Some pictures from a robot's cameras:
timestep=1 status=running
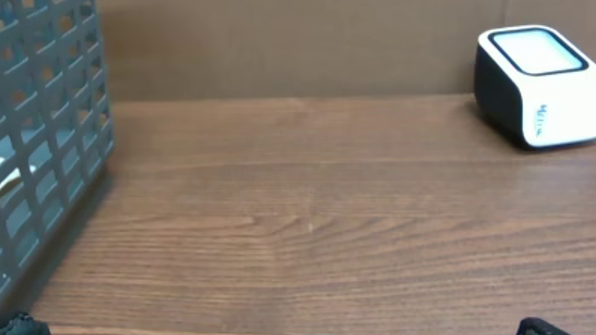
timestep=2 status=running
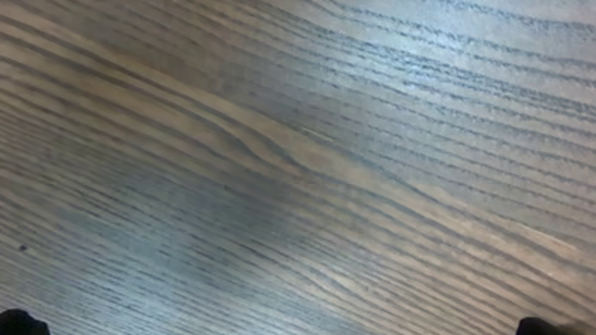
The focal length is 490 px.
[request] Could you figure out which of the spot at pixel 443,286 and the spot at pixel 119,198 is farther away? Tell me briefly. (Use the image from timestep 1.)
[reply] the spot at pixel 119,198
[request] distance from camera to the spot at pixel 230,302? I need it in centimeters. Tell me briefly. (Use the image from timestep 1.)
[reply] Estimated at 32.8 cm.
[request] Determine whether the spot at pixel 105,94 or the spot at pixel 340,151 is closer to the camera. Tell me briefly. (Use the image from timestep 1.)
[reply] The spot at pixel 105,94, I think.
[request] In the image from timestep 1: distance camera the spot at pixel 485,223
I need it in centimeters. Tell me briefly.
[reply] About 38.6 cm from the camera.
